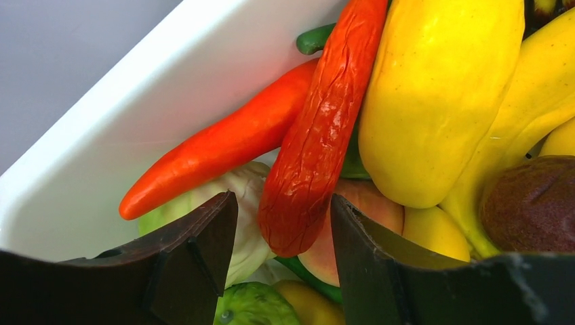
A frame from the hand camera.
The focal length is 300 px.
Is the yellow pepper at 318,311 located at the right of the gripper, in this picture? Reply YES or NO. YES
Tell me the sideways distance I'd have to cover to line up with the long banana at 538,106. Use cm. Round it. right: 13
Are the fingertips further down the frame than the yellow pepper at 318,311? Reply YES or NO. NO
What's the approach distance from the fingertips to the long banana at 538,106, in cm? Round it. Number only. 3
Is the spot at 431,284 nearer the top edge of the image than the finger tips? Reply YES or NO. NO
